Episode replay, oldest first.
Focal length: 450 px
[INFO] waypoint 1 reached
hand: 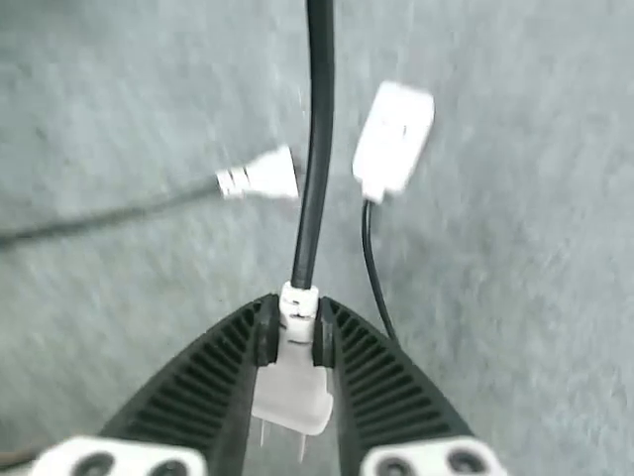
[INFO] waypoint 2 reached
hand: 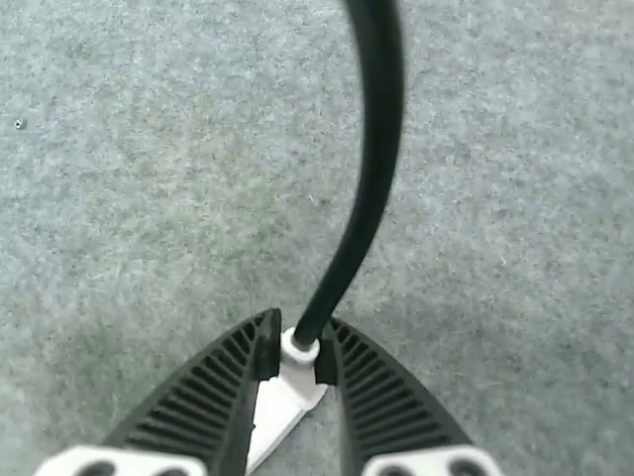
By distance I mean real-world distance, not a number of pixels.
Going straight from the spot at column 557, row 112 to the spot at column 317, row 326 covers 16.6 cm.
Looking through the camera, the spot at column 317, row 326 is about 11.3 cm away.
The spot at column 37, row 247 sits 22.3 cm from the camera.
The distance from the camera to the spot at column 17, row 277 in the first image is 21.3 cm.
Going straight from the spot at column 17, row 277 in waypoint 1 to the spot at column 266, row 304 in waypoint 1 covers 16.0 cm.
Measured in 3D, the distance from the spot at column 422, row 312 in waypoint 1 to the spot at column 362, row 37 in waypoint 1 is 16.2 cm.
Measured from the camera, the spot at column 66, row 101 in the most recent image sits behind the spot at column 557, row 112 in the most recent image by 4.3 cm.
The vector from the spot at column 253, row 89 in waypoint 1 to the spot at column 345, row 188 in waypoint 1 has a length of 7.1 cm.
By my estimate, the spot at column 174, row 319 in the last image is 20.2 cm from the camera.
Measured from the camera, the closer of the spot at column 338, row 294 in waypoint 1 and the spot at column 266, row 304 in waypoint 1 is the spot at column 266, row 304 in waypoint 1.
